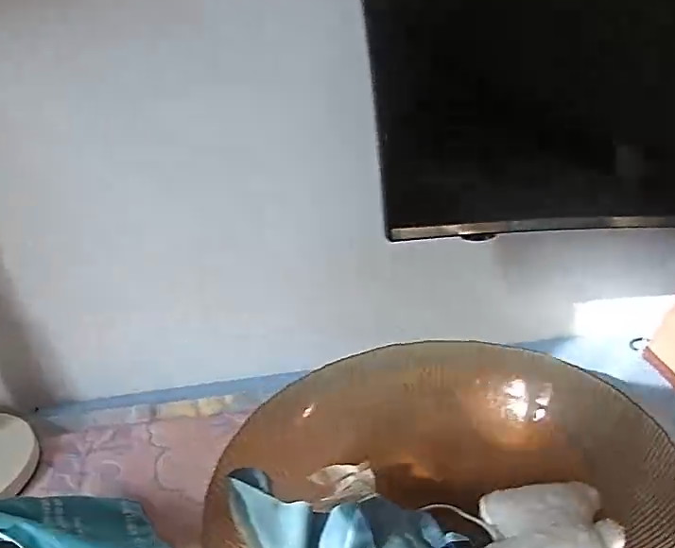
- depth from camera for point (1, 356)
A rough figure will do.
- Point (1, 356) sits about 47 cm away.
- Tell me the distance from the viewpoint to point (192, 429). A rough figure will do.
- Point (192, 429) sits about 44 cm away.
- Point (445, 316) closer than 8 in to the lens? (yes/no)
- No.
